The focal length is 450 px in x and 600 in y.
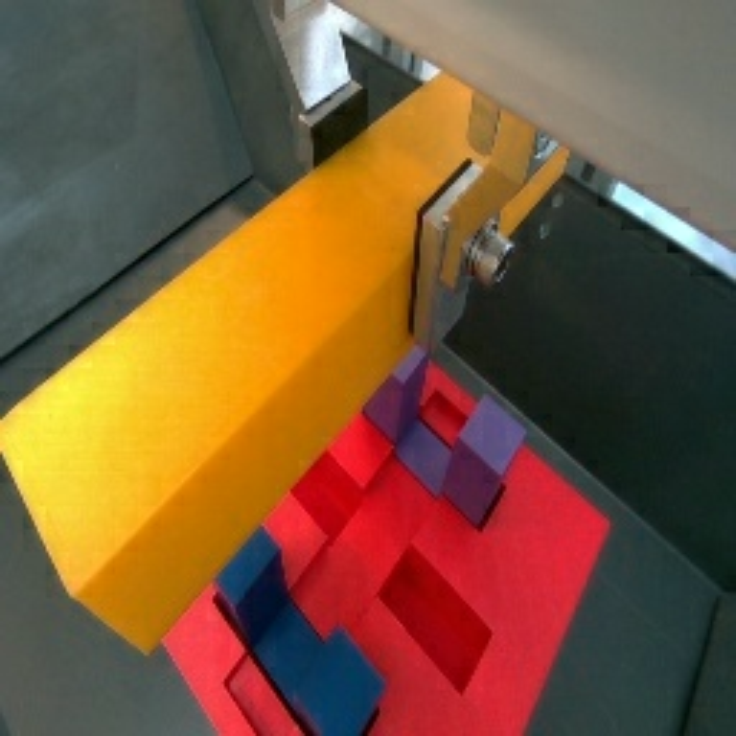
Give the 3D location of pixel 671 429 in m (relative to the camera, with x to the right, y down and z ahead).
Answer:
(0.223, 0.033, 0.319)

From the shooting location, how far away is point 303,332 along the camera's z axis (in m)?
0.10

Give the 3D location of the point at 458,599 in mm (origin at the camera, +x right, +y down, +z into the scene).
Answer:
(61, 107, 276)

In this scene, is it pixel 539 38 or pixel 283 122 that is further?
pixel 283 122

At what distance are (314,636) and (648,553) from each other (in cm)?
26.3

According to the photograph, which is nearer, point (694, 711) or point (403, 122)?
point (403, 122)

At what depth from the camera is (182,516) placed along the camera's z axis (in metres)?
0.09

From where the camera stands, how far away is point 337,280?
110 mm

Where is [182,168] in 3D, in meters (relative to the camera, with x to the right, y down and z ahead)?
(-0.193, -0.163, 0.487)

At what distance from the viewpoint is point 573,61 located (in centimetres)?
5.7

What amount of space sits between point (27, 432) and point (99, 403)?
14 millimetres

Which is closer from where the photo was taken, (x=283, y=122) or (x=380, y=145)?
(x=380, y=145)

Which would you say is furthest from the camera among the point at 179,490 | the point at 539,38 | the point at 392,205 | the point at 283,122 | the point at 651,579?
the point at 283,122

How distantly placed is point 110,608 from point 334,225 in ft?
0.27

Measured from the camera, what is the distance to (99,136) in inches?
17.41

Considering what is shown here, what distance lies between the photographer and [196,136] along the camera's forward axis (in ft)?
1.62

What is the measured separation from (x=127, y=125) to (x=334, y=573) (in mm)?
400

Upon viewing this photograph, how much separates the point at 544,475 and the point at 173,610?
0.887ft

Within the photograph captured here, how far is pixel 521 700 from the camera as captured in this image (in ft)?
0.81

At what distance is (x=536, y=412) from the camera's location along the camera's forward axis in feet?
1.28

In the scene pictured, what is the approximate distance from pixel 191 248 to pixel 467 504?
0.35m

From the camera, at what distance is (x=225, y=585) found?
0.21 metres

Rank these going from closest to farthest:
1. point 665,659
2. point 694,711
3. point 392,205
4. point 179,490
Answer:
point 179,490 < point 392,205 < point 694,711 < point 665,659
